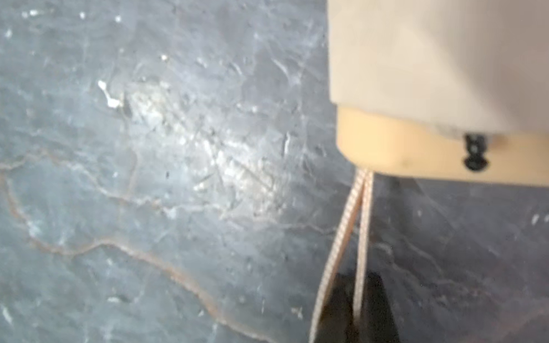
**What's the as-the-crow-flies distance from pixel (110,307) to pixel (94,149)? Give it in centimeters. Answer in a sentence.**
A straight line from pixel (110,307) to pixel (94,149) would be 4.2 cm long.

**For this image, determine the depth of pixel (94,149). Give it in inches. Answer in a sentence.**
Pixel (94,149) has a depth from the camera of 4.5 in.

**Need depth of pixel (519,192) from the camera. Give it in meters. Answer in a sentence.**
Seen from the camera, pixel (519,192) lies at a depth of 0.086 m.

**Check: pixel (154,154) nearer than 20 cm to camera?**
yes

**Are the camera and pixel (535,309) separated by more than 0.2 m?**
no

